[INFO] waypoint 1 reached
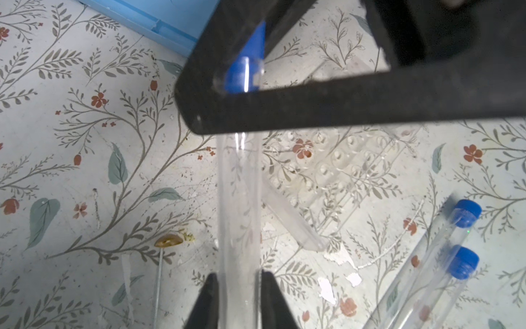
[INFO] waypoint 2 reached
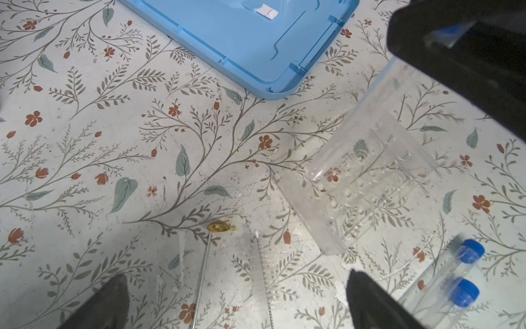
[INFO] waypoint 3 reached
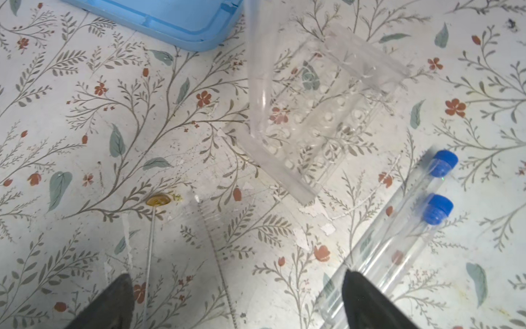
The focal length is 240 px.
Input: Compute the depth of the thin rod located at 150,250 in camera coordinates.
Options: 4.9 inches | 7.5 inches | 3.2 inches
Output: 7.5 inches
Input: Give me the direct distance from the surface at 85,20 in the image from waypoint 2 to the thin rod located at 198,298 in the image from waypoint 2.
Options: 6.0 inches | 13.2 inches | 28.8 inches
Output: 13.2 inches
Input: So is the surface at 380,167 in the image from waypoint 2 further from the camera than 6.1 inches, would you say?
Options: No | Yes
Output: Yes
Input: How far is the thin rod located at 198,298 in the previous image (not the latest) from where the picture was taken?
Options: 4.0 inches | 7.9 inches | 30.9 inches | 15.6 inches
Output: 7.9 inches
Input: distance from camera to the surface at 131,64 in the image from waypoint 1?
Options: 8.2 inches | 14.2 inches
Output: 8.2 inches
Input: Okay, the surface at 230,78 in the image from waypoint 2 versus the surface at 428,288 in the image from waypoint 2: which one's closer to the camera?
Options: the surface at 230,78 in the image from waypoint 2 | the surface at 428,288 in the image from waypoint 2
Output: the surface at 428,288 in the image from waypoint 2
